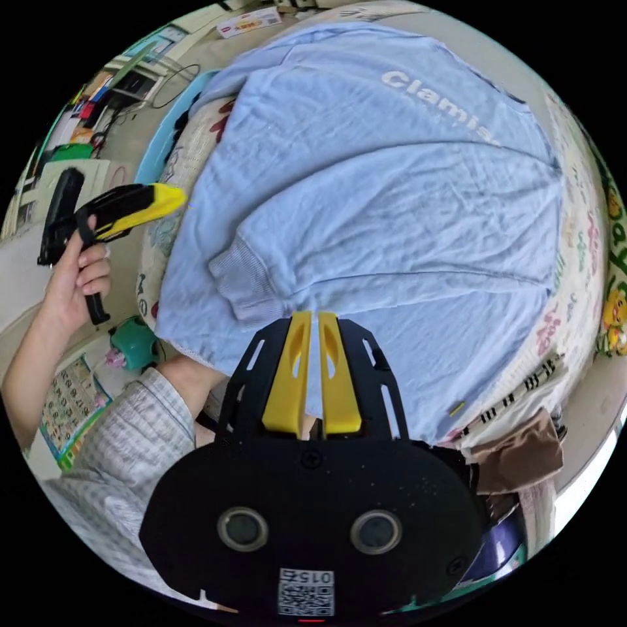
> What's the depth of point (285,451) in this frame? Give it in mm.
46 mm
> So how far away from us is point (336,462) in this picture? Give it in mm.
44 mm
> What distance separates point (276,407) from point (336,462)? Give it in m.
0.03 m
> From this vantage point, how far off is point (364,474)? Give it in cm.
4 cm
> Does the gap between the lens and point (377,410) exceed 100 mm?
No
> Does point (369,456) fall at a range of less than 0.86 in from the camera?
No
